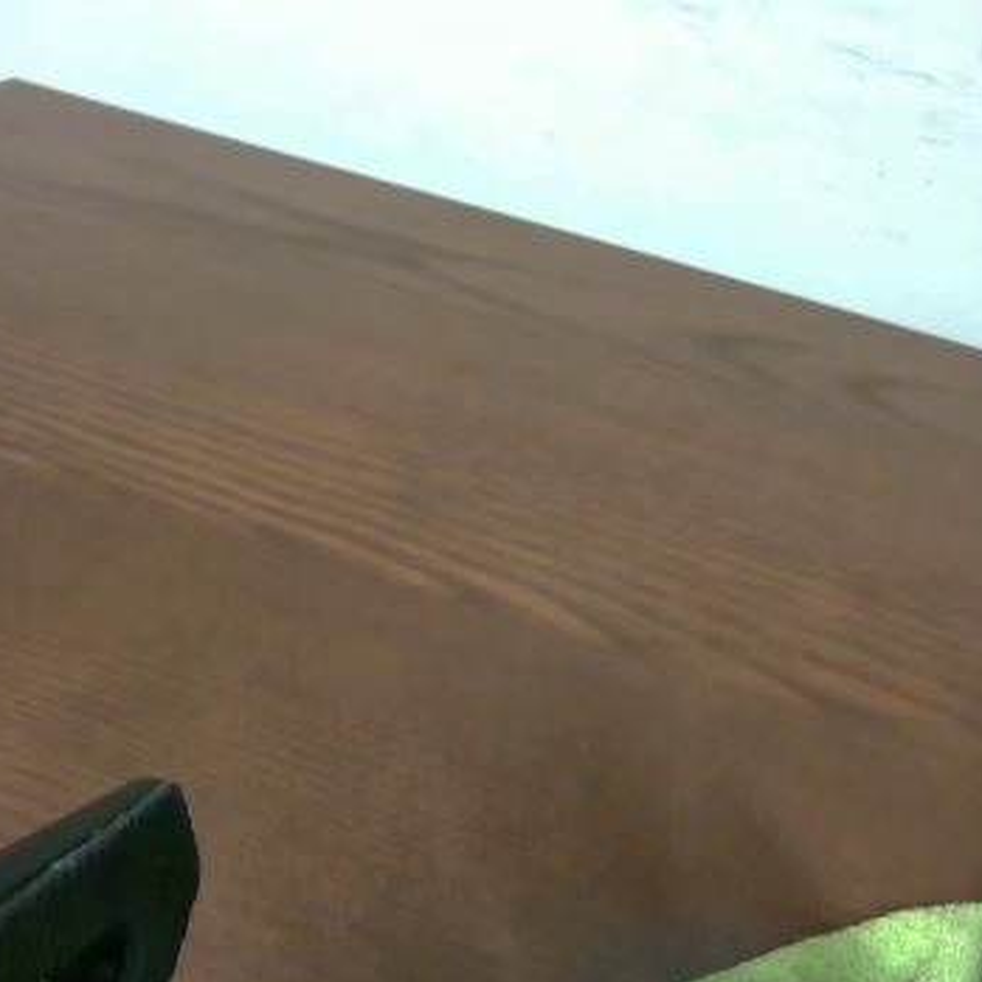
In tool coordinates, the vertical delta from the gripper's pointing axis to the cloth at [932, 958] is 15.4 cm down.
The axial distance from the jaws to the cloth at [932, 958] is 10.3 cm.
